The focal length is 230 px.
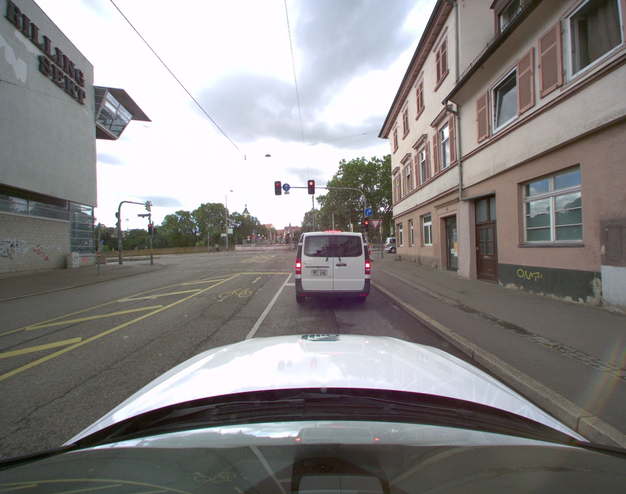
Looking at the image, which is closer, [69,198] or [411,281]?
[411,281]

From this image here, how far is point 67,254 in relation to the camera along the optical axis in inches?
648

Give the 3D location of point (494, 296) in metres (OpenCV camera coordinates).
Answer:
(4.72, 1.35, 6.25)

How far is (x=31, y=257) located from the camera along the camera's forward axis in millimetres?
14040

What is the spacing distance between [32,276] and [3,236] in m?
2.45

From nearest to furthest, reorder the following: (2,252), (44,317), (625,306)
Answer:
(625,306)
(44,317)
(2,252)

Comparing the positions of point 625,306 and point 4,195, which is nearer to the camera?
point 625,306

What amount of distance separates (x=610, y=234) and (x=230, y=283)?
1057 cm

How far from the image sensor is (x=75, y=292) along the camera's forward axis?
847 centimetres

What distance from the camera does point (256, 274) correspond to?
1164 centimetres

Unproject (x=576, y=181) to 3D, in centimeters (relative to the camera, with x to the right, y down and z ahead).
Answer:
(581, -142, 524)

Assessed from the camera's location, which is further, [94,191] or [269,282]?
[94,191]

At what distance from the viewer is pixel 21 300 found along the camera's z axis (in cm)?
761

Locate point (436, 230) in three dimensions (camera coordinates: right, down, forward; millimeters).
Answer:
(5985, -765, 11760)

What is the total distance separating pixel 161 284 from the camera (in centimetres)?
946

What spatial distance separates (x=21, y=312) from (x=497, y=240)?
1344 centimetres

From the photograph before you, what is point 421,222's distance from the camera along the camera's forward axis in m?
14.0

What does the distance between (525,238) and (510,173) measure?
196 cm

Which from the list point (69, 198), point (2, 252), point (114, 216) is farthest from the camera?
point (114, 216)

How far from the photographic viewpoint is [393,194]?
19.4 meters

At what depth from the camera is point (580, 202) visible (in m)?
5.20

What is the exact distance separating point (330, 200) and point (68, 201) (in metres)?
33.7

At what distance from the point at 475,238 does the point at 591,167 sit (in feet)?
13.8
